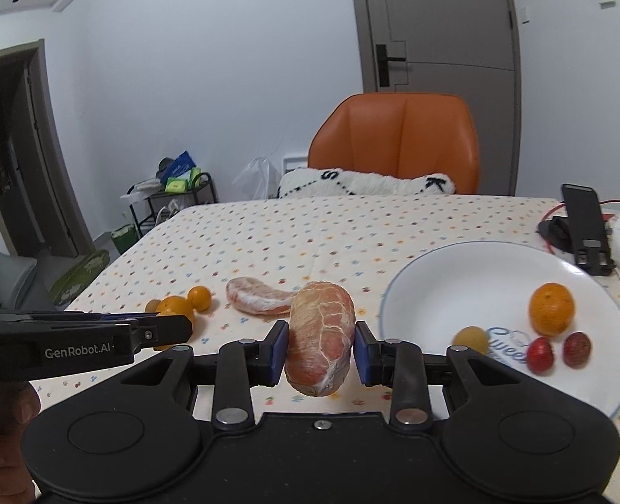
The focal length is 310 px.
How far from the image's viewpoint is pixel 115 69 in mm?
1603

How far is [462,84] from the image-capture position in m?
1.30

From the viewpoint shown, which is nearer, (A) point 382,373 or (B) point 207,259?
(A) point 382,373

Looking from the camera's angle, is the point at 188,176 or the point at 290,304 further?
the point at 188,176

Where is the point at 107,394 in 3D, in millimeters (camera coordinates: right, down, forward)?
(-48, 33, 55)

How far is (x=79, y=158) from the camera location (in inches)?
80.78

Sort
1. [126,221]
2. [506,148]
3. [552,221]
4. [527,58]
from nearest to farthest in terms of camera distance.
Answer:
1. [552,221]
2. [527,58]
3. [506,148]
4. [126,221]

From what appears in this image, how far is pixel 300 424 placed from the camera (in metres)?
0.06

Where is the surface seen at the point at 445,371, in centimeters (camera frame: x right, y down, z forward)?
(4.1, 3.7, 8.2)

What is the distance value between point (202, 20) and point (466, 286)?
6.501 feet

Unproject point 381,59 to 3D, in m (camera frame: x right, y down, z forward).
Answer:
(0.363, -1.005, 1.343)

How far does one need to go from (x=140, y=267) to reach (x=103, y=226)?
264.7 centimetres

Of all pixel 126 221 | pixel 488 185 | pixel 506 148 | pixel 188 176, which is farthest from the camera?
pixel 126 221

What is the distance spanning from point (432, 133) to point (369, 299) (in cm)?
57.9

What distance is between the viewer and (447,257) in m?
0.26

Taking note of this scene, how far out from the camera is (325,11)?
1.26m

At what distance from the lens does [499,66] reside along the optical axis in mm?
1185

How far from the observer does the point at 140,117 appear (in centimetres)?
178.8

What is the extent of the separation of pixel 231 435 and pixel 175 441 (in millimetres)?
12

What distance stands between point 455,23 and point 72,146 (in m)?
2.95

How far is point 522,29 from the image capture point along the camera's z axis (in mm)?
978

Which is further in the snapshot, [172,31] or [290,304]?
[172,31]

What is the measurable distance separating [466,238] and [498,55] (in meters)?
1.54
